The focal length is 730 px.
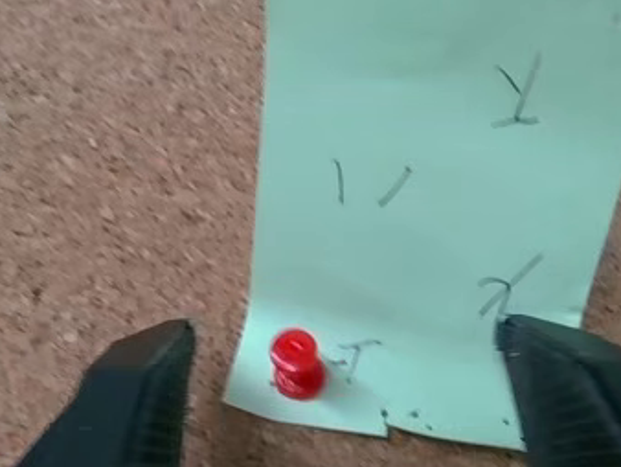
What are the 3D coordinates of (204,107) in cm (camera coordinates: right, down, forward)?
(-2.1, -2.4, 14.2)

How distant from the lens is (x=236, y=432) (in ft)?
0.357

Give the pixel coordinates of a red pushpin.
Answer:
(296, 361)

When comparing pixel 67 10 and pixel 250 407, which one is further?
pixel 67 10

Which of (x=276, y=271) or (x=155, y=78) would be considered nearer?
(x=276, y=271)

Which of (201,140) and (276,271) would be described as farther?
(201,140)

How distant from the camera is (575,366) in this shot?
0.086m

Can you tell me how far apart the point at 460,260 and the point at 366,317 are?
1.8 centimetres

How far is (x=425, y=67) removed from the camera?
10.0cm

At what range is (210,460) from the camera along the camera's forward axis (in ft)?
0.349

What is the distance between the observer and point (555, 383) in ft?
0.298

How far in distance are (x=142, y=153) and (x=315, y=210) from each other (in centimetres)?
4.3

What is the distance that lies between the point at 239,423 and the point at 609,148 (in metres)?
0.066

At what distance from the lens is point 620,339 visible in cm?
11.7

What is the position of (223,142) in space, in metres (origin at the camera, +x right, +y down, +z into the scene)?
(-0.017, -0.017, 0.138)

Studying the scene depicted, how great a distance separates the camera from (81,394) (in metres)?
0.083

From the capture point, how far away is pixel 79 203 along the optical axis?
0.428 feet
